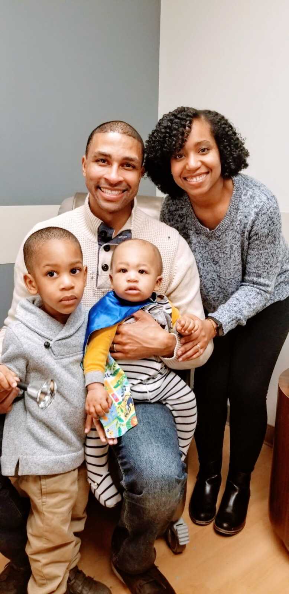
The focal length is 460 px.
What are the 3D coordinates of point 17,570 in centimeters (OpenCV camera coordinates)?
(-36, 78, 130)

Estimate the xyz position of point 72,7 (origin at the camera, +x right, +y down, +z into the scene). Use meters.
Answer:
(-0.32, -1.30, 2.04)

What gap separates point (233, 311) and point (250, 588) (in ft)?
2.83

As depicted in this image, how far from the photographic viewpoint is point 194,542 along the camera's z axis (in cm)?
160

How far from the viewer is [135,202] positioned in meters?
1.52

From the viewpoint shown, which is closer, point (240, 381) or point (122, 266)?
point (122, 266)

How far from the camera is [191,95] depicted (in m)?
2.29

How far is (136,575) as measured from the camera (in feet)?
4.39

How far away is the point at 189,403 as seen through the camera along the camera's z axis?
4.54ft

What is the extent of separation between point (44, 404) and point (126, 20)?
6.57 ft

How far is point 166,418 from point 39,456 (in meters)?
0.39

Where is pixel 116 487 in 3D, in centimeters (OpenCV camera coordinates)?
(-8, 55, 131)

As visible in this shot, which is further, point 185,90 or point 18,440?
point 185,90

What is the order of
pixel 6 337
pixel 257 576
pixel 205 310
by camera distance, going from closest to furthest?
pixel 6 337
pixel 257 576
pixel 205 310

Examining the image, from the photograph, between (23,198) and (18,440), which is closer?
(18,440)

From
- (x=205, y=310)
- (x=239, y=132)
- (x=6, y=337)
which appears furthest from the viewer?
(x=239, y=132)

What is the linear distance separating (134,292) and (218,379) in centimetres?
58

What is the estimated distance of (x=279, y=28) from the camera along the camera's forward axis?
1.85m

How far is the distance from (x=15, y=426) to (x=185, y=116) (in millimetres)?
1034

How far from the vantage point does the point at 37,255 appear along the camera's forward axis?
3.82ft

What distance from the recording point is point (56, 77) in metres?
2.03

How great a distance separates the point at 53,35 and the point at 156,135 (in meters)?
0.91

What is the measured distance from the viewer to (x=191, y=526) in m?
1.66
